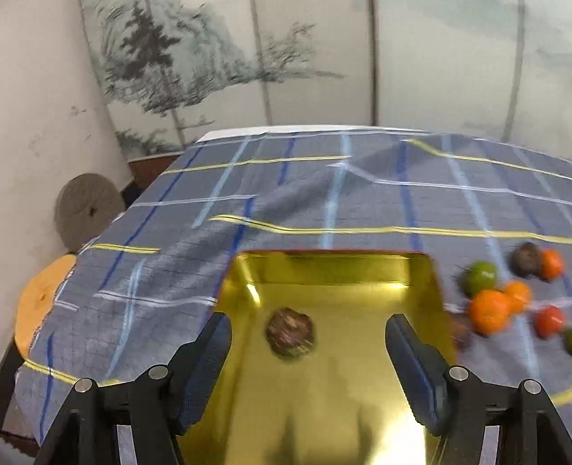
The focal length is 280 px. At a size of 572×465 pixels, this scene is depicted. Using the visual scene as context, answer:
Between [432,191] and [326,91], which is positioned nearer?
[432,191]

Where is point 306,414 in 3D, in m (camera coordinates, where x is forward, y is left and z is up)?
(0.175, -0.013, -0.136)

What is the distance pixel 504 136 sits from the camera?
0.702 m

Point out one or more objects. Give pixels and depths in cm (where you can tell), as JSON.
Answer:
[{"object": "dark brown fruit", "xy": [290, 333], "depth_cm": 20.5}, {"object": "gold tin tray", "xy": [332, 268], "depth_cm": 24.4}, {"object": "wooden stool", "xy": [44, 295]}]

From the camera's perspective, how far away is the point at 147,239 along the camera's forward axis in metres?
0.359

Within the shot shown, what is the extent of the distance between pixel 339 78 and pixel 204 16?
0.658 metres

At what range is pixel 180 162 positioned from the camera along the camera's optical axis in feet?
1.779

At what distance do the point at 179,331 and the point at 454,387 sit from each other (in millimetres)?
231

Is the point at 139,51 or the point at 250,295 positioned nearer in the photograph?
the point at 250,295

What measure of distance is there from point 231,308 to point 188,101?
48.67 inches

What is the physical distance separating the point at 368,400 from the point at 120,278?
10.62 inches

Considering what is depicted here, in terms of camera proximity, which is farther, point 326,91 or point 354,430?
point 326,91

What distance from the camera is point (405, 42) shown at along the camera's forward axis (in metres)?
0.630

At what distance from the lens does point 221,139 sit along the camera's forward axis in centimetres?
59.6

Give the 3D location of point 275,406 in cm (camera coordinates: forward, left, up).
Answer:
(18.2, 1.1, -13.3)

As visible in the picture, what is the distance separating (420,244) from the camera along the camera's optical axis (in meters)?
0.284

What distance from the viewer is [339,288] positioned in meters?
0.256

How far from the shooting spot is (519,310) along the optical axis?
0.177m
